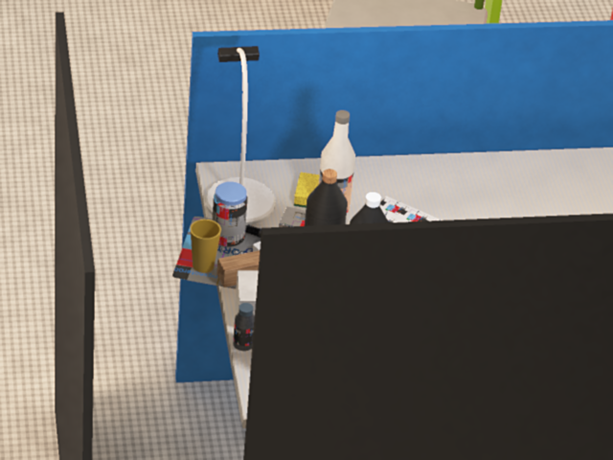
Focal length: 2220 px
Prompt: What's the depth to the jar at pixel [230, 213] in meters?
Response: 4.87 m

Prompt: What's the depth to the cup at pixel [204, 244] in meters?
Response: 4.81 m

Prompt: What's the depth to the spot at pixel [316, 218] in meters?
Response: 4.70 m

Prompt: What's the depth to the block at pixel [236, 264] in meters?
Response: 4.82 m

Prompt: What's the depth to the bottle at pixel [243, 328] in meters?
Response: 4.65 m

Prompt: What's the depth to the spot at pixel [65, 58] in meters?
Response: 4.72 m

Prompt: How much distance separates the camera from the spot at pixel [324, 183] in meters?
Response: 4.67 m

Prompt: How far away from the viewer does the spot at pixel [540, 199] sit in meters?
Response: 5.15 m

